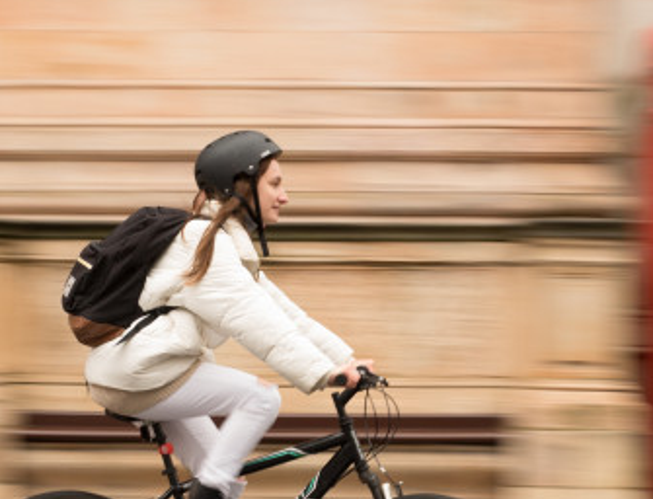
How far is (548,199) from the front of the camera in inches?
349

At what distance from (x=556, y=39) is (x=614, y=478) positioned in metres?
2.15

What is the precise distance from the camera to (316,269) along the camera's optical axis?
29.5 feet

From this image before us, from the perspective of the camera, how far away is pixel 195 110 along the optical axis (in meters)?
9.21

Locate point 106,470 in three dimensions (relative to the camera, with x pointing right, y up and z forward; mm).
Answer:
(-1024, -1028, 8863)

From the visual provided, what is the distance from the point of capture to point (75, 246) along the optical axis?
9.01 meters

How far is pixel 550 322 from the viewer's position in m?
8.77

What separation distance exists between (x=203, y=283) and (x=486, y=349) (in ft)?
12.1

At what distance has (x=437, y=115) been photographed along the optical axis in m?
9.14

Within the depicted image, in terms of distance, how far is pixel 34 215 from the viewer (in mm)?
9064

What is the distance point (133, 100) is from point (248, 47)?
614 mm

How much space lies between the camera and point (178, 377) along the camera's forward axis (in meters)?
5.54

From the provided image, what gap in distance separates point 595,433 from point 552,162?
4.26 feet

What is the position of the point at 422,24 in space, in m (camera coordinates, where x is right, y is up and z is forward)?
(0.46, 1.09, 9.26)

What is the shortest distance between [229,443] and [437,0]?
13.9 ft

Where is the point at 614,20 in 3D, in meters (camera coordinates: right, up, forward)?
(1.54, 1.22, 10.19)

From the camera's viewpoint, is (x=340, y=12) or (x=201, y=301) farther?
(x=340, y=12)

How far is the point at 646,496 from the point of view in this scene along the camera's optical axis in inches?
339

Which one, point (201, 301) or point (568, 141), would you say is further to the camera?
point (568, 141)

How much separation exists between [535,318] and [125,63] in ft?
7.71
